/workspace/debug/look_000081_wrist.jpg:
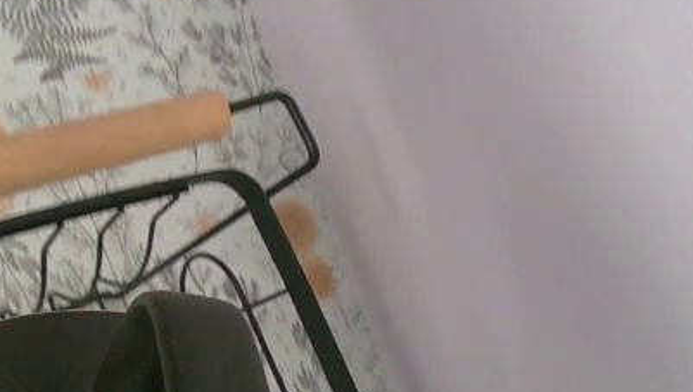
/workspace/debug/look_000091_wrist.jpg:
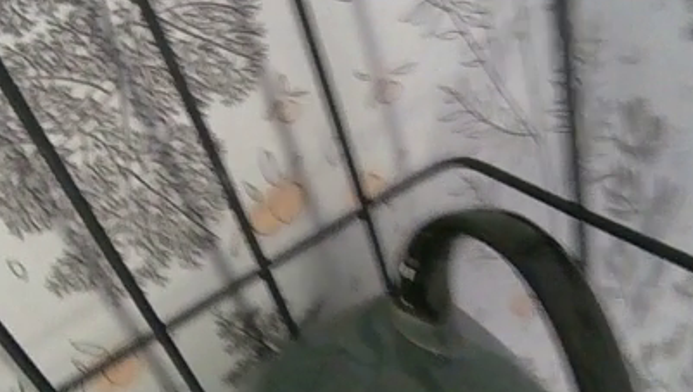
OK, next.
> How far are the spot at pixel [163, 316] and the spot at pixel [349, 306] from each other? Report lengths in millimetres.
I get 58 millimetres.
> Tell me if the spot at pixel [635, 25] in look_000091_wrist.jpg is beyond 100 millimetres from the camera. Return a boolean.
true
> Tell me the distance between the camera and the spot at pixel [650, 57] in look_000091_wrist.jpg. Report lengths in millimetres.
I'd estimate 239 millimetres.
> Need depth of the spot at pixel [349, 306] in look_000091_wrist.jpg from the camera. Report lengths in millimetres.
Around 216 millimetres.
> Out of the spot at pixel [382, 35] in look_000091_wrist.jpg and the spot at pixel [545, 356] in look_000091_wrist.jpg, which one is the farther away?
The spot at pixel [545, 356] in look_000091_wrist.jpg is further away.
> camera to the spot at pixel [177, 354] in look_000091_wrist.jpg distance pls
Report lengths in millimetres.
About 175 millimetres from the camera.
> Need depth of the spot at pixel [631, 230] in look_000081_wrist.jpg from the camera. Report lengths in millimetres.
About 378 millimetres.
